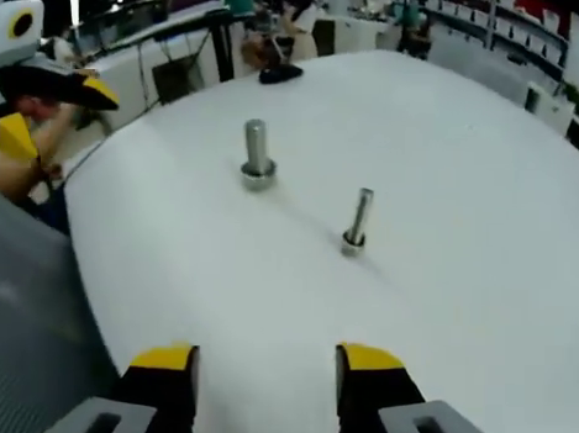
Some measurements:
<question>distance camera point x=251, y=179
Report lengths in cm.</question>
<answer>25.3 centimetres</answer>
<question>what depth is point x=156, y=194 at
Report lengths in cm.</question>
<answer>26.4 centimetres</answer>
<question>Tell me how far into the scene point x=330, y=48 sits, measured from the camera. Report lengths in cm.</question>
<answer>258.6 centimetres</answer>
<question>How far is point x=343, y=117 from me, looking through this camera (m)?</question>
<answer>0.377 metres</answer>
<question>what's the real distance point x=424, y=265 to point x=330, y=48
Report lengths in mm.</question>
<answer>3141 millimetres</answer>
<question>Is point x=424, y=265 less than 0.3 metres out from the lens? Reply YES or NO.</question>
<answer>YES</answer>
